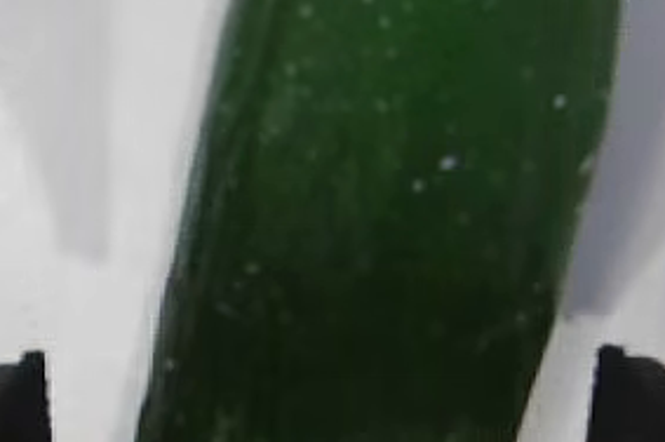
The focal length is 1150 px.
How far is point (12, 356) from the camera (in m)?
0.153
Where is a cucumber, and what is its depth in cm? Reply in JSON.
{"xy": [405, 109], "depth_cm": 10.0}
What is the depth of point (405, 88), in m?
0.100
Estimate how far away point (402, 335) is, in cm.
10.5
